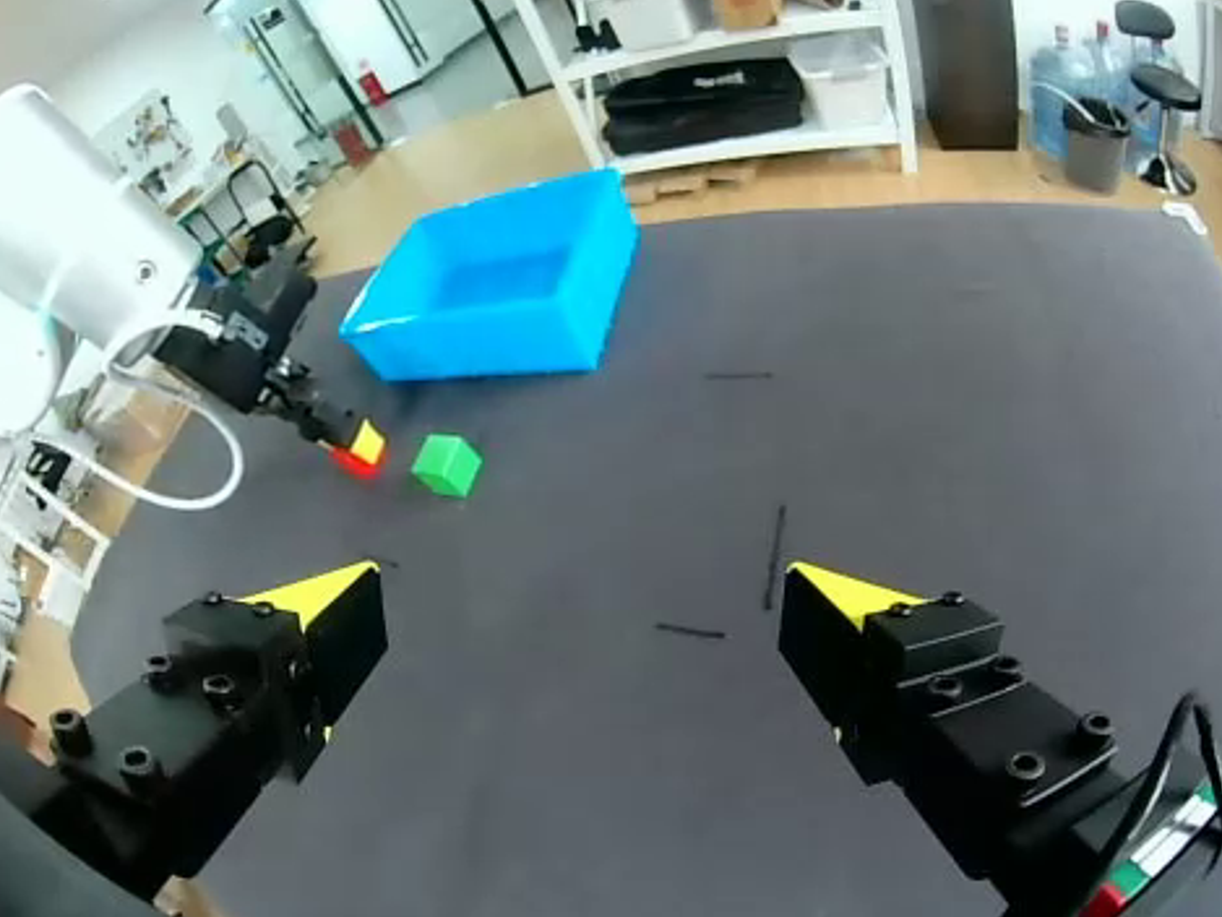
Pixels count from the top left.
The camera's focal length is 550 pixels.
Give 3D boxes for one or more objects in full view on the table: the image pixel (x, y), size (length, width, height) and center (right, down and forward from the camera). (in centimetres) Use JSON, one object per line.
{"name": "green cube", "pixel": [446, 465], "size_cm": [3.6, 3.4, 2.6], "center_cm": [-10.9, 0.9, 36.7]}

